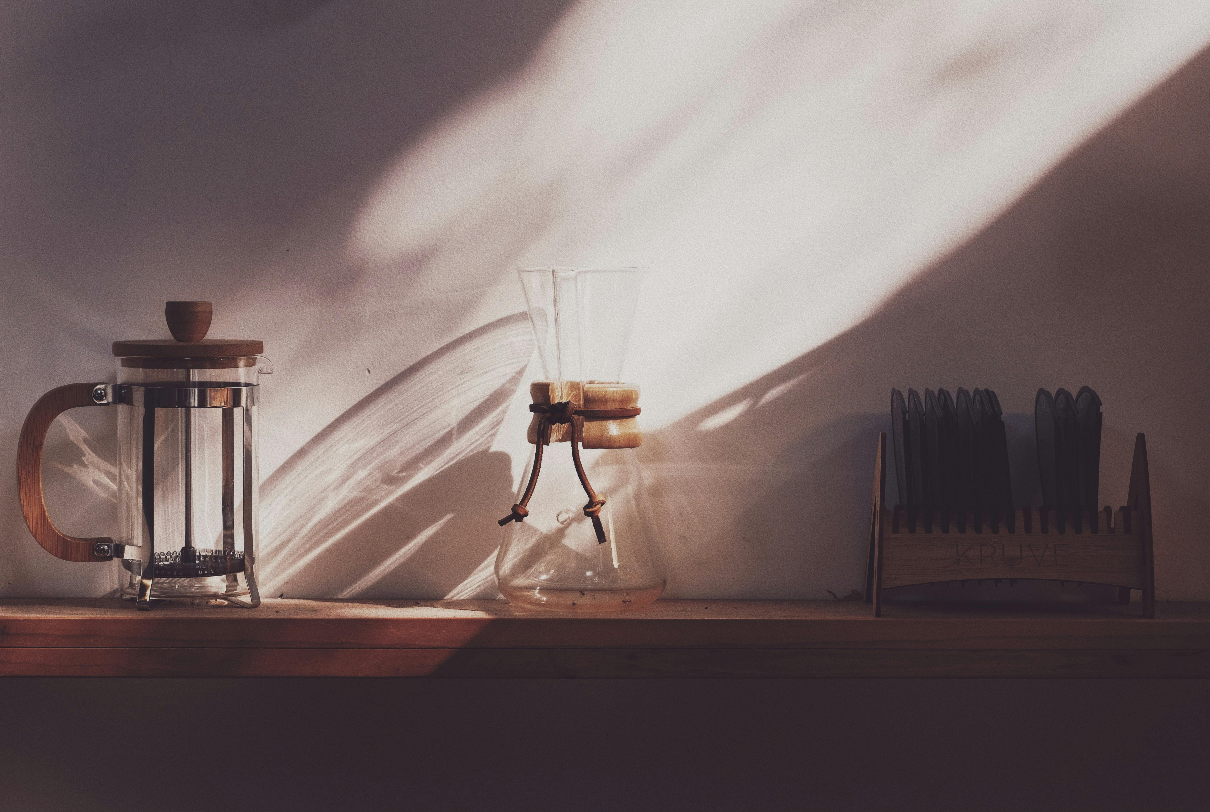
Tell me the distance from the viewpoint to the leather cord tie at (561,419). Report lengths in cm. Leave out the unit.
88.8
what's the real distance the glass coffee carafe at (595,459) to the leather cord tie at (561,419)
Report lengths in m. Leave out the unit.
0.039
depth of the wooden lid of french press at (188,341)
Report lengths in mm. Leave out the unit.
915
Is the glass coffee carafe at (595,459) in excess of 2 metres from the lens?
No.
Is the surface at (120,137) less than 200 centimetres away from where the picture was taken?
Yes.
